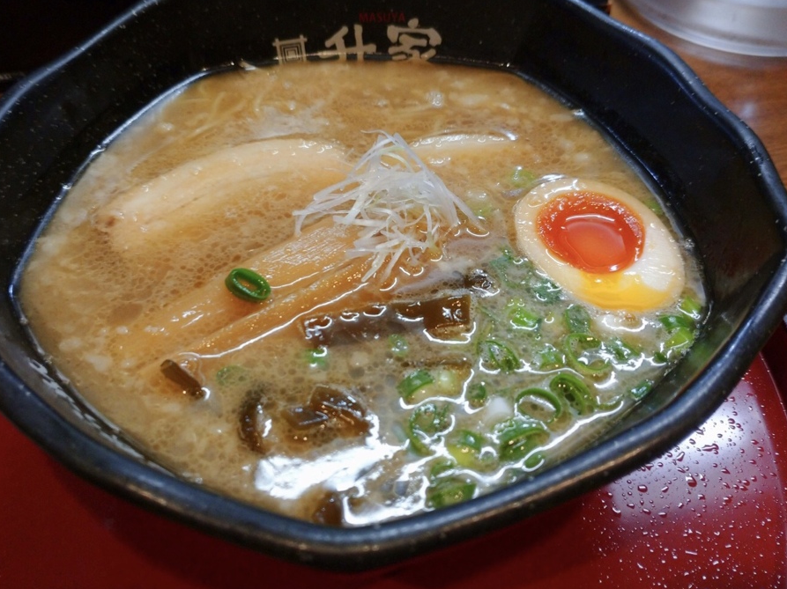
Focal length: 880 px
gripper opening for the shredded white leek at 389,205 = 0.046 meters
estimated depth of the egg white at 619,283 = 0.212 meters
